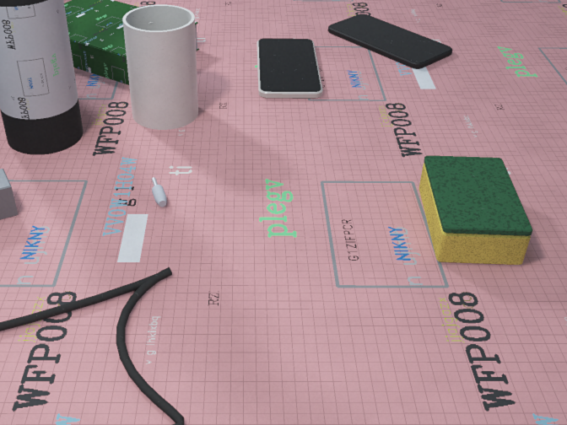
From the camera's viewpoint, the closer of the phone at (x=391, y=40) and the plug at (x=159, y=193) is the plug.
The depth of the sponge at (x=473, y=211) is 58 centimetres.
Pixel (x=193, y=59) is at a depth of 72 centimetres.
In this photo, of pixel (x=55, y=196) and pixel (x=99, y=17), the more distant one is pixel (x=99, y=17).
